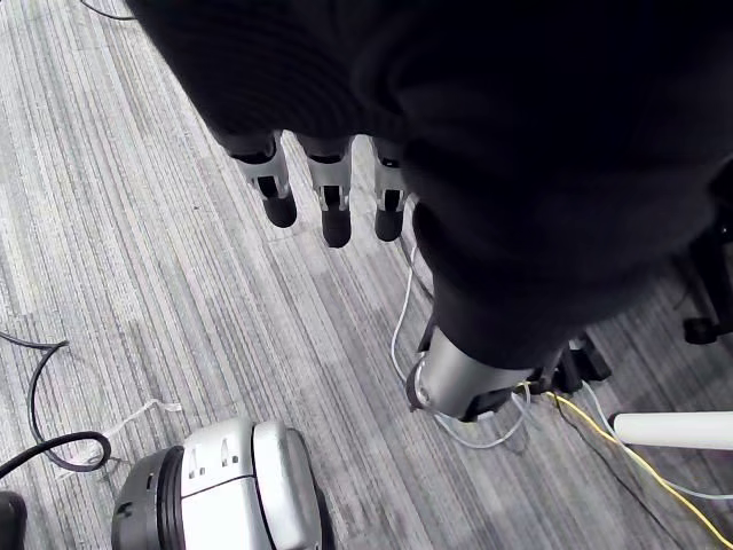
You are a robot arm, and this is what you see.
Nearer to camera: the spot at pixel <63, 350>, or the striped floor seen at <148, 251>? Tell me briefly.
The spot at pixel <63, 350> is in front.

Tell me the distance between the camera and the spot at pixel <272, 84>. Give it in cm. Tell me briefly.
The depth is 6.2 centimetres.

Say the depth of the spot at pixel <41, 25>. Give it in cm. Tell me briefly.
It's 64.7 centimetres away.

